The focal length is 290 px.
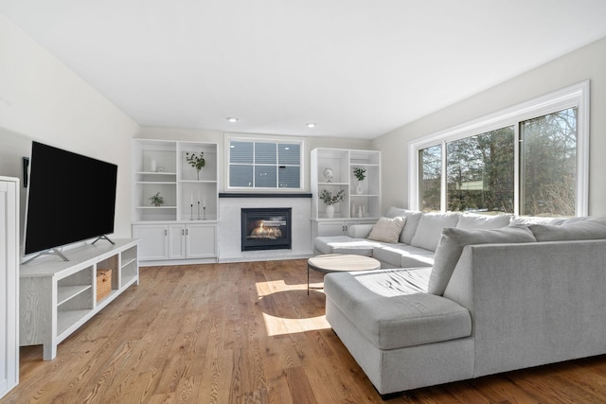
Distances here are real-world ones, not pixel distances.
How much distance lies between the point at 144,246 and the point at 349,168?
3718 mm

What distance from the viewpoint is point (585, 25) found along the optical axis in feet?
6.88

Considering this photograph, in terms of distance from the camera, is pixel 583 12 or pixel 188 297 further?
pixel 188 297

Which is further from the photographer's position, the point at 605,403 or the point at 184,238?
the point at 184,238

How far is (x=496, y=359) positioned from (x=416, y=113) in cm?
340

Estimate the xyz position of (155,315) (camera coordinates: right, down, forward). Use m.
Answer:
(-1.35, 1.04, 2.65)

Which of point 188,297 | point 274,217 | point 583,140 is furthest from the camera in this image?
point 274,217

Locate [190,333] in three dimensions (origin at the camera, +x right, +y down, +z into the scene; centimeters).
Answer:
(-89, 104, 229)

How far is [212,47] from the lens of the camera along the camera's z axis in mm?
2387

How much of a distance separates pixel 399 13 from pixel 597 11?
1.35 metres

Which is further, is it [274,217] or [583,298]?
[274,217]

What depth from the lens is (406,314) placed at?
150 cm

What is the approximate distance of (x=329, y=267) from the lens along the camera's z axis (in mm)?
2881

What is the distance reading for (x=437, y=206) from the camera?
434cm

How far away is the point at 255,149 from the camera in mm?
5441

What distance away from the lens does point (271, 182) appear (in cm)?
552

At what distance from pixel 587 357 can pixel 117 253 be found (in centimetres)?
390

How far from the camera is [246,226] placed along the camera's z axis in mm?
5168

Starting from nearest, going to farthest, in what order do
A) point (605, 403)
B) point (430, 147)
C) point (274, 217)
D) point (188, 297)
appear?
point (605, 403)
point (188, 297)
point (430, 147)
point (274, 217)

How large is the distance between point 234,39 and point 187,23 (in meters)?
0.35

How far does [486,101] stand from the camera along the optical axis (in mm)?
3336

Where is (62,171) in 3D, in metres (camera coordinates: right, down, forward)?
(-1.92, -0.24, 2.30)

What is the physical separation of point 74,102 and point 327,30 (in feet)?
8.51
